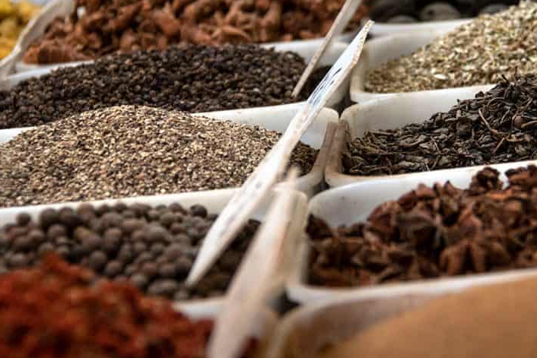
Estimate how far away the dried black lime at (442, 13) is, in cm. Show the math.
Opposite edges: (419, 16), (460, 14)
Actual span: about 11.6 cm
Span in the image = sqrt((460 - 419)^2 + (16 - 14)^2) = 41 px
Focal length: about 880 px
Depth = focal length * actual span / span in the image = 880 * 11.6 / 41 = 249.0 cm
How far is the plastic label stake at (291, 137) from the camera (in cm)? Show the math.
Opposite edges: (364, 42), (186, 281)
Actual span: about 37.9 cm
Span in the image = sqrt((364 - 186)^2 + (281 - 42)^2) = 298 px
Depth = focal length * actual span / span in the image = 880 * 37.9 / 298 = 111.9 cm
